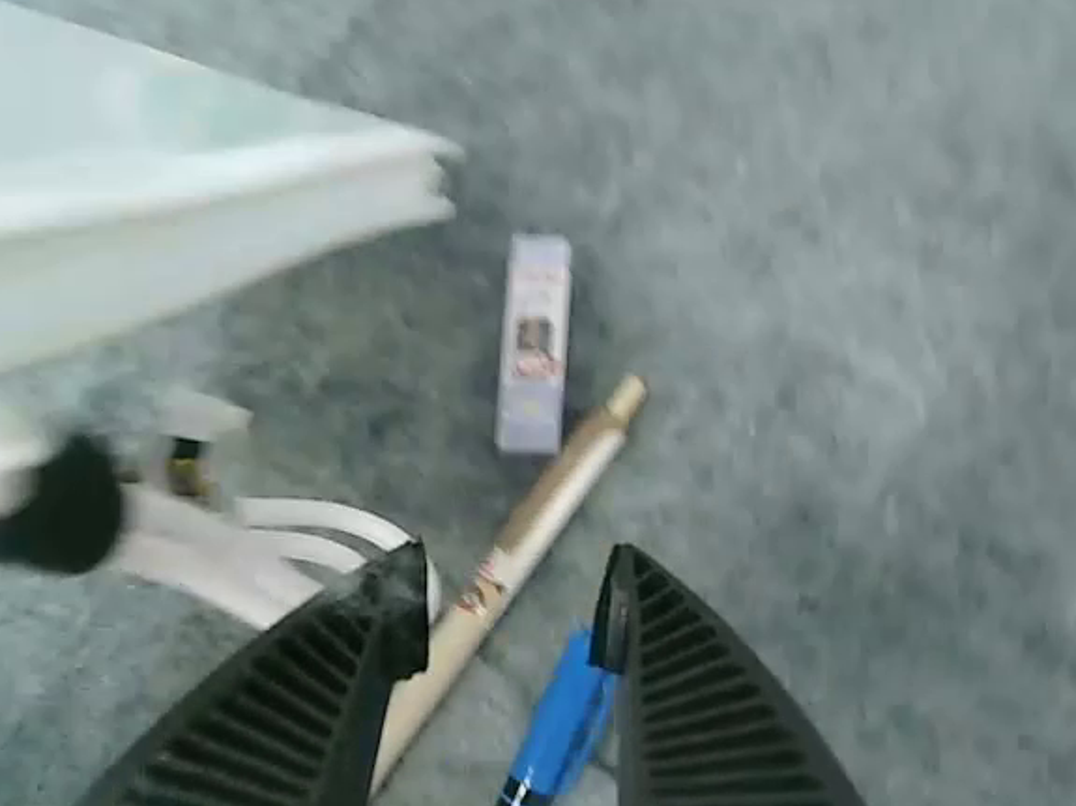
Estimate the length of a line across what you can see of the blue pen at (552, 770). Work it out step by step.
Real size ≈ 1.6 cm
Edge pixels: (519, 754), (574, 781)
Size in pixels = √((574 − 519)² + (781 − 754)²) = 61 px
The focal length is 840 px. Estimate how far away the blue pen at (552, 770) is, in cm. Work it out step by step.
Depth = focal length × real size / size in pixels = 840 × 1.6 / 61 = 22.0 cm
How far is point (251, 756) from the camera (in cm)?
8.9
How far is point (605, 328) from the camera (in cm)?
26.9
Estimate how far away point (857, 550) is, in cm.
23.8
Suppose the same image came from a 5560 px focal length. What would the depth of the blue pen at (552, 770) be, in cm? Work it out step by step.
Depth = focal length × real size / size in pixels = 5560 × 1.6 / 61 = 145.8 cm
